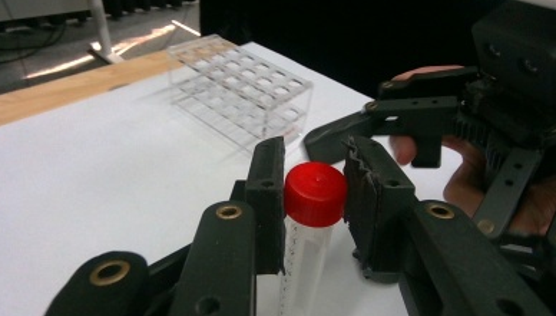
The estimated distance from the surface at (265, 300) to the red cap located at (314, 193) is 17.7 cm.
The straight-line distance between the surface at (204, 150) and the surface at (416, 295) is 30.4 cm.
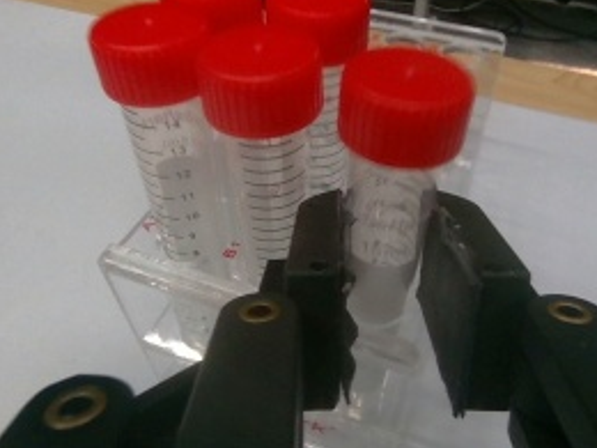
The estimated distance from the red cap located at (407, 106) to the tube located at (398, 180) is 1.4 cm.
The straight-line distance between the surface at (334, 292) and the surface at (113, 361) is 13.7 cm.
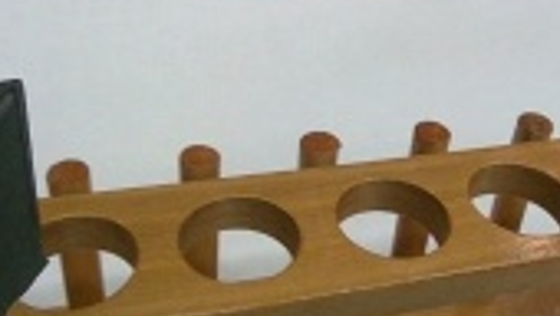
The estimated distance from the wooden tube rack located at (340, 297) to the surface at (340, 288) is 0.2 cm.
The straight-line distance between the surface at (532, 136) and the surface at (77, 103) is 19.4 cm.
